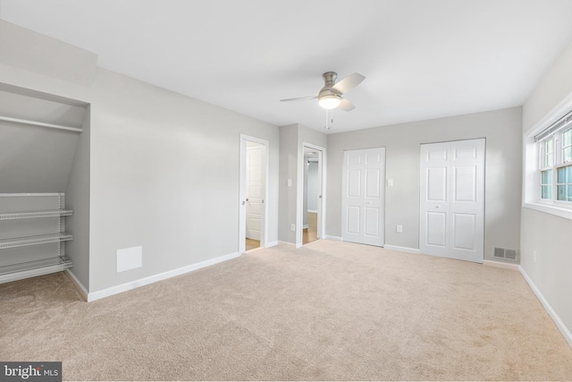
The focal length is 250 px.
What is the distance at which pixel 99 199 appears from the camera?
8.78 feet

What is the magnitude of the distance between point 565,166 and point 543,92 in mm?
843

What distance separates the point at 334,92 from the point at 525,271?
3.52 metres

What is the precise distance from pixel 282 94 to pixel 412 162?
9.33 feet

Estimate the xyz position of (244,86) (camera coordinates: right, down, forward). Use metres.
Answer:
(-0.51, -1.29, 3.13)

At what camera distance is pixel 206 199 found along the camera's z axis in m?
3.75

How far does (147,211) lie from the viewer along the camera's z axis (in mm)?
3066

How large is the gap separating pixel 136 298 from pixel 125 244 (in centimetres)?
61

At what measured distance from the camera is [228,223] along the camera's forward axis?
4102 millimetres

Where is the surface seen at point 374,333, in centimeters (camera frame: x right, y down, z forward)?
(74, 118, 210)

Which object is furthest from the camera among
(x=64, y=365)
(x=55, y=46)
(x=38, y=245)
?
(x=38, y=245)

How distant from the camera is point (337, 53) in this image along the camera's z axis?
233 cm

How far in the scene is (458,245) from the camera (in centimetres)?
427

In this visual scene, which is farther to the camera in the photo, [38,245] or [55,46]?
[38,245]

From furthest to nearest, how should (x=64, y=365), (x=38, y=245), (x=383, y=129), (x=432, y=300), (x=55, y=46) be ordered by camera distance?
(x=383, y=129)
(x=38, y=245)
(x=432, y=300)
(x=55, y=46)
(x=64, y=365)

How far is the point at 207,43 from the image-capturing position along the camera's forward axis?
7.31ft

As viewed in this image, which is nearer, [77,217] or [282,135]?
[77,217]

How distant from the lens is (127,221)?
290 centimetres

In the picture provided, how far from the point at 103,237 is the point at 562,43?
4.65 meters

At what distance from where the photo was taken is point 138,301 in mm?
2598

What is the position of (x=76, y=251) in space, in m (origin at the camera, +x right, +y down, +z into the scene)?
(-2.52, 0.73, 3.05)

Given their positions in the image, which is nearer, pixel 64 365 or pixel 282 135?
pixel 64 365

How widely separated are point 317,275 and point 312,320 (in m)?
1.19
